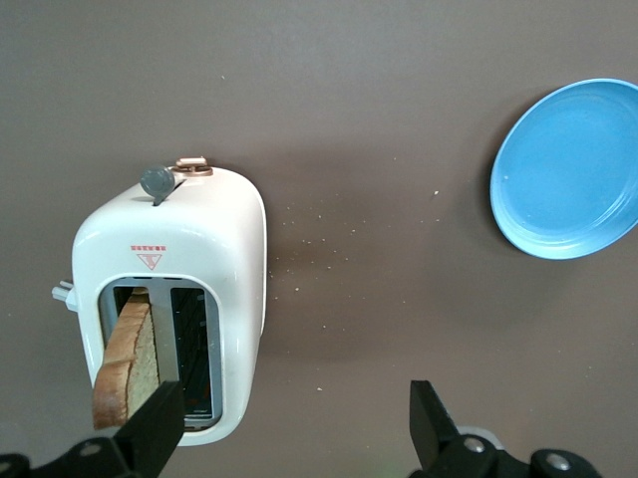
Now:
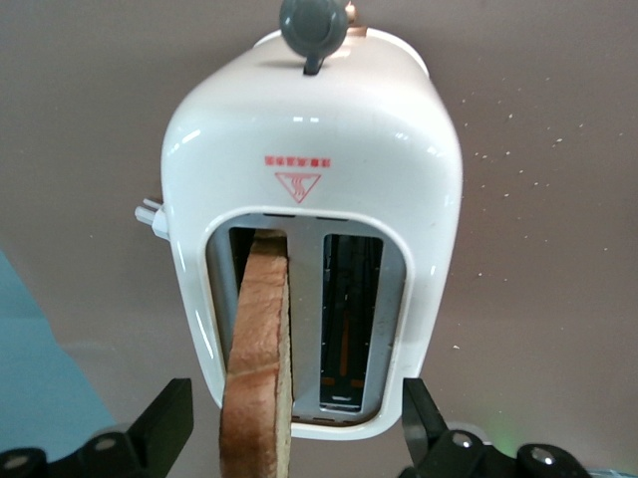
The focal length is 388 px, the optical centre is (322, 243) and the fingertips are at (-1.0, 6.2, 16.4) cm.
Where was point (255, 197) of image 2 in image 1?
[127, 268]
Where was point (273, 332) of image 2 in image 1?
[132, 340]
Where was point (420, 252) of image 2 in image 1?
[222, 294]
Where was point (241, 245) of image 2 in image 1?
[124, 300]
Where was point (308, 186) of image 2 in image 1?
[156, 260]
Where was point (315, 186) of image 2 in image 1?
[159, 260]
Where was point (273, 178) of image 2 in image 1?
[136, 257]
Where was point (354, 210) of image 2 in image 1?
[183, 273]
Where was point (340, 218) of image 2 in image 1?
[177, 278]
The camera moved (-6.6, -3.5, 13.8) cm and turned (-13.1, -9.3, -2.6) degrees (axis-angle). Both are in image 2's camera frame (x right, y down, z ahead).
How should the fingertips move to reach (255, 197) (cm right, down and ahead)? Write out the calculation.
In image 1: (127, 268)
Lens distortion: small
Without the rotation = (127, 268) rotated by (13.1, 9.3, 2.6) degrees = (200, 173)
Disparity in x = 200 − 255 = -55 px
Pixels from centre = 200 − 322 = -122 px
Depth = (focal length × move right − pixels from centre × move ahead) / disparity = (388 × (-6.6) − (-122) × 13.8) / (-55) = (-2560.8 − (-1683.6)) / (-55) = -877.2 / (-55) = 15.9 cm
Right of the camera = (x − centre x) × depth / focal length = (255 − 322) × 15.9 / 388 = -2.7 cm
Down from the camera = (y − centre y) × depth / focal length = (197 − 243) × 15.9 / 388 = -1.9 cm
Offset = (right, down, depth) − fingertips = (-2.7, -1.9, 15.9) − (-1.0, 6.2, 16.4) = (-1.7, -8.1, -0.5) cm
Would closing now pinch that exact spot? no
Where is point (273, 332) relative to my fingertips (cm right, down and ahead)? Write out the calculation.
In image 1: (132, 340)
Lens distortion: small
Without the rotation = (132, 340) rotated by (13.1, 9.3, 2.6) degrees = (207, 240)
Disparity in y = 240 − 332 = -92 px
Pixels from centre = 240 − 243 = -3 px
Depth = (focal length × move down − pixels from centre × move ahead) / disparity = (388 × (-3.5) − (-3) × 13.8) / (-92) = (-1358 − (-41.4)) / (-92) = -1316.6 / (-92) = 14.3 cm
Right of the camera = (x − centre x) × depth / focal length = (273 − 322) × 14.3 / 388 = -1.8 cm
Down from the camera = (y − centre y) × depth / focal length = (332 − 243) × 14.3 / 388 = 3.3 cm
Offset = (right, down, depth) − fingertips = (-1.8, 3.3, 14.3) − (-1.0, 6.2, 16.4) = (-0.8, -2.9, -2.1) cm
Would closing now pinch that exact spot? no
